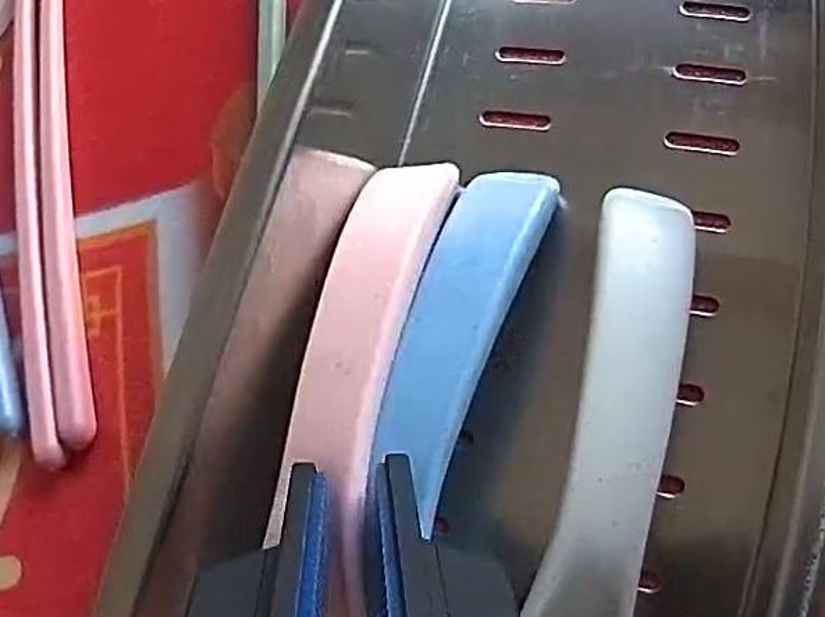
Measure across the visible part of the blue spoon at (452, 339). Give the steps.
Real size ≈ 1.4 cm
Edge pixels: (406, 321), (488, 353)
Size in the image = √((488 − 406)² + (353 − 321)²) = 88 px
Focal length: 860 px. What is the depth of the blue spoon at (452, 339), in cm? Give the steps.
Distance from the camera = focal length × real size / size in the image = 860 × 1.4 / 88 = 13.7 cm
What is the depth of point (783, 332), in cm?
13.1
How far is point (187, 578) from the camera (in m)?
0.12
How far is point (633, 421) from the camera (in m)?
0.12
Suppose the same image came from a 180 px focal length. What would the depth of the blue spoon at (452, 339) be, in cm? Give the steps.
Distance from the camera = focal length × real size / size in the image = 180 × 1.4 / 88 = 2.9 cm
